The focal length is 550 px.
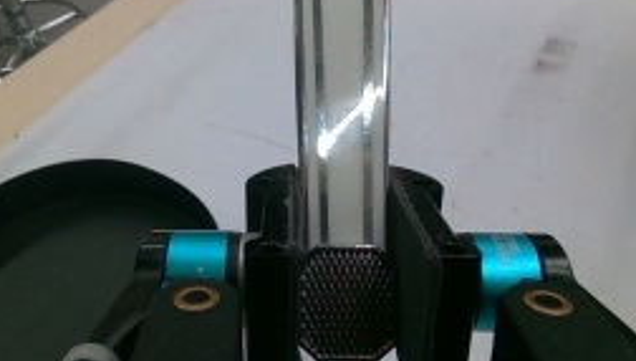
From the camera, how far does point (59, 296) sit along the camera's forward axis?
27.4 centimetres

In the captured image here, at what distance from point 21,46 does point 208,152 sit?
1207 millimetres

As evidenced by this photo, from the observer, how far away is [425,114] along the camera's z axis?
37.7cm

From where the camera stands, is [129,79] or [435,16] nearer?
[129,79]

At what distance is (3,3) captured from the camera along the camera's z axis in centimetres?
122.7

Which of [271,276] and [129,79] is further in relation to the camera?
[129,79]

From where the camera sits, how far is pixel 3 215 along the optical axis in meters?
0.29

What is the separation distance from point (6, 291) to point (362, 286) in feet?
0.84

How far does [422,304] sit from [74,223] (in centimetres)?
27.5

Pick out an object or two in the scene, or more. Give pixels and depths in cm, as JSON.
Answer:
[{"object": "shiny metal strap", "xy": [336, 49], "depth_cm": 8.6}]

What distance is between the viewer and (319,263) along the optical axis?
0.278 feet

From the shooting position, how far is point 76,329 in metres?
0.26

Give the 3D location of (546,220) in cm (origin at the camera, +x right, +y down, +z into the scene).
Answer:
(12.9, 2.3, 31.9)

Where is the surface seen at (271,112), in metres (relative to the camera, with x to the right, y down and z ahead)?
(-0.033, -0.046, 0.374)

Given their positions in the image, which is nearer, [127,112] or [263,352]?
[263,352]

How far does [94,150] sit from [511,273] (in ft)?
1.06

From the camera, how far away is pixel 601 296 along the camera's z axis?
28.8 cm

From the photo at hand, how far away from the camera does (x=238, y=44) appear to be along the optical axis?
0.43 meters
